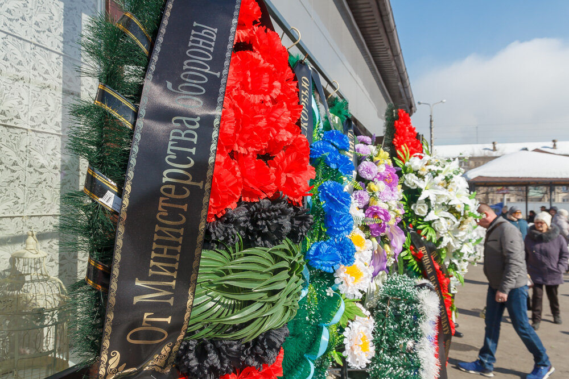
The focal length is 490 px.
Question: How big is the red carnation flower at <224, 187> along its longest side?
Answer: 12.9cm

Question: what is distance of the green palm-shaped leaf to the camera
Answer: 101.6cm

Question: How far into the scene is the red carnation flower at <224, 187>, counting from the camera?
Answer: 96.5cm

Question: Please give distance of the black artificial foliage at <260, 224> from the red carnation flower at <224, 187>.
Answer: 11.6cm

